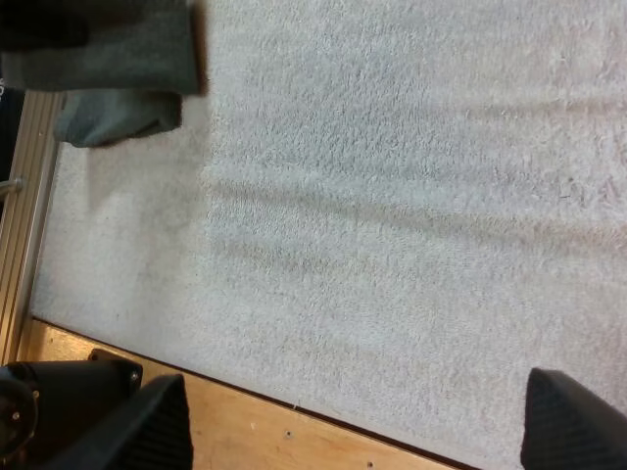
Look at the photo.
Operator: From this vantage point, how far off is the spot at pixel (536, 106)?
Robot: 328 mm
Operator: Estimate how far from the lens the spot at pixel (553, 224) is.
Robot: 315 mm
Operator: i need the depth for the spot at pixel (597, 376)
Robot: 293 mm
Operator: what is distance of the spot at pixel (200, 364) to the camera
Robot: 475 mm
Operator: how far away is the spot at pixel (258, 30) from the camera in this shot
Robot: 484 mm
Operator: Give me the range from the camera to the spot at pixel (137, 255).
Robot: 547 mm
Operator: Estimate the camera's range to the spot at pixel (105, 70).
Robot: 491 mm
